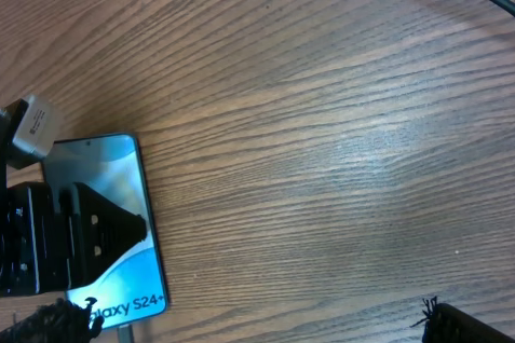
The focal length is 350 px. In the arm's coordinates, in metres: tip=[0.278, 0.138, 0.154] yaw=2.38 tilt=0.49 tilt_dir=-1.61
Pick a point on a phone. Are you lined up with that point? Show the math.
Phone: pixel (97, 161)
Going straight down, the gripper lands at: (336, 227)
Error right in the picture ~ -0.192 m
Error up in the picture ~ 0.046 m
Picture right, in the arm's axes = (cos(yaw), sin(yaw)) = (cos(2.38), sin(2.38)) = (-0.724, 0.690)
Picture up, in the arm's axes = (-sin(yaw), cos(yaw)) = (-0.690, -0.724)
Move = error right * picture right + error up * picture up = -0.192 * (-0.724, 0.690) + 0.046 * (-0.690, -0.724) = (0.107, -0.166) m
New position = tip + move = (0.278, 0.138) + (0.107, -0.166) = (0.385, -0.028) m
Length of the move = sqrt(0.107**2 + (-0.166)**2) = 0.197 m
Lined up (within 0.02 m)? 0.197 >= 0.02, so no
